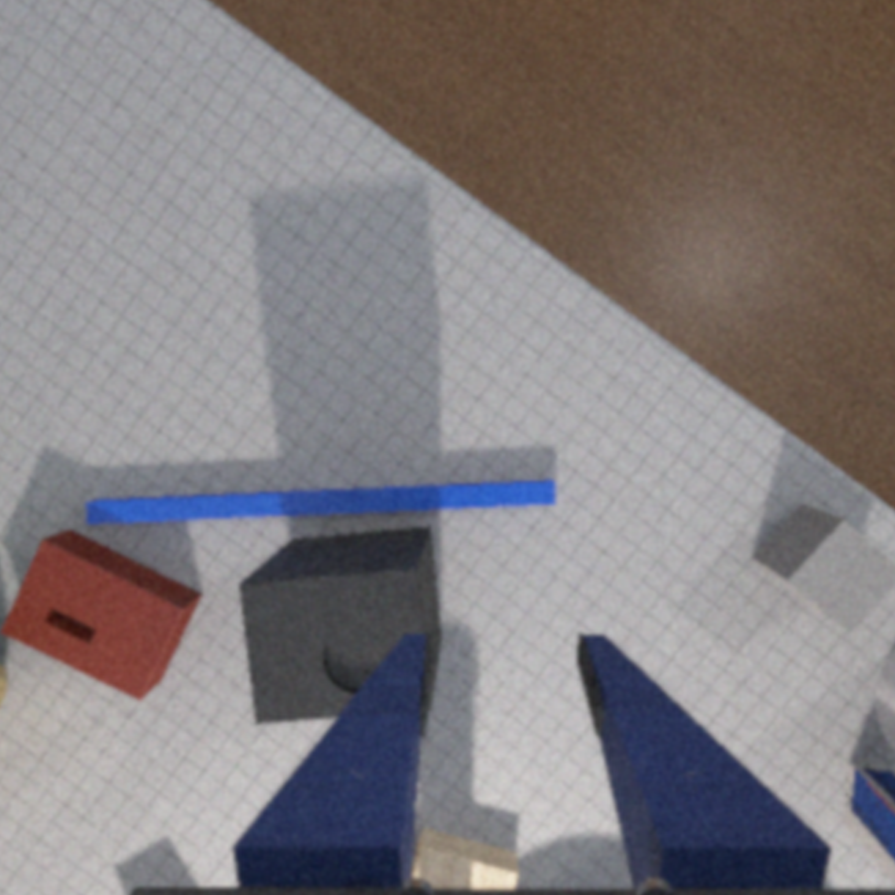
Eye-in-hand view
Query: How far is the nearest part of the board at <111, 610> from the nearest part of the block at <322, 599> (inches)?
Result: 1.7
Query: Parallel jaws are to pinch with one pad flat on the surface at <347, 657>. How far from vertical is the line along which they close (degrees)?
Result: 0
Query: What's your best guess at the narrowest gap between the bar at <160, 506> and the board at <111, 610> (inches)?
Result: 0.3
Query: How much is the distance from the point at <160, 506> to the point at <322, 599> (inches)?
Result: 4.0
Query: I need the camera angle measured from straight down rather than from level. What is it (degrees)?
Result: 7
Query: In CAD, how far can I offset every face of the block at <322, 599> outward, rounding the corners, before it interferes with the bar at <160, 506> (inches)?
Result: 0.3
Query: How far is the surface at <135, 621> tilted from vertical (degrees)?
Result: 90
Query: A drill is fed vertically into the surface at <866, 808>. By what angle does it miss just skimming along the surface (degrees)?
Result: 0
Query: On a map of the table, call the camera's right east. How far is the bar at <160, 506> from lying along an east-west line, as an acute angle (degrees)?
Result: 3
